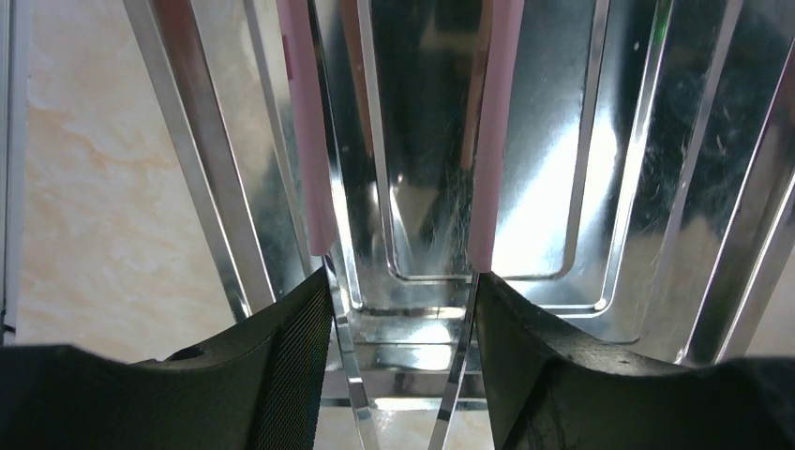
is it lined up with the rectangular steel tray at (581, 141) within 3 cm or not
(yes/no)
No
